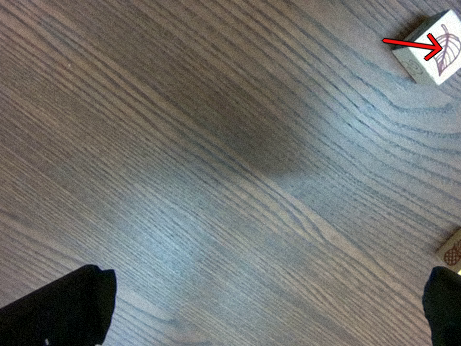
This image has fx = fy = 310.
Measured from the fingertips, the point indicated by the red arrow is 7 in away.
